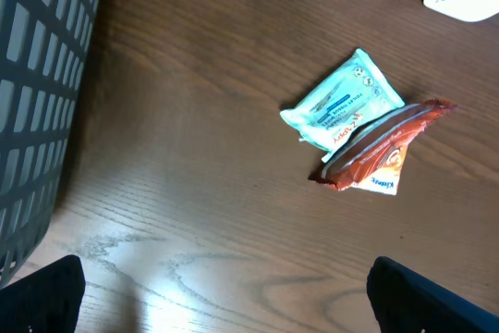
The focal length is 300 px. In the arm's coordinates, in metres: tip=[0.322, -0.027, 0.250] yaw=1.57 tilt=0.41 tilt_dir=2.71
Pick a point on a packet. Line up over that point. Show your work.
Packet: at (354, 96)
Where the gripper would land: (183, 177)
Gap right in the picture ~ 0.191 m
Gap up in the picture ~ 0.093 m
Picture right, in the arm's axes = (cos(yaw), sin(yaw)) = (cos(1.57), sin(1.57)) = (0.001, 1.000)
Picture up, in the arm's axes = (-sin(yaw), cos(yaw)) = (-1.000, 0.001)
Move = gap right * picture right + gap up * picture up = 0.191 * (0.001, 1.000) + 0.093 * (-1.000, 0.001) = (-0.093, 0.191) m
Goal = tip + move = (0.322, -0.027) + (-0.093, 0.191) = (0.229, 0.164) m
Distance to move = sqrt((-0.093)**2 + 0.191**2) = 0.212 m
Lined up before moving (within 0.02 m)? 0.212 >= 0.02, so no
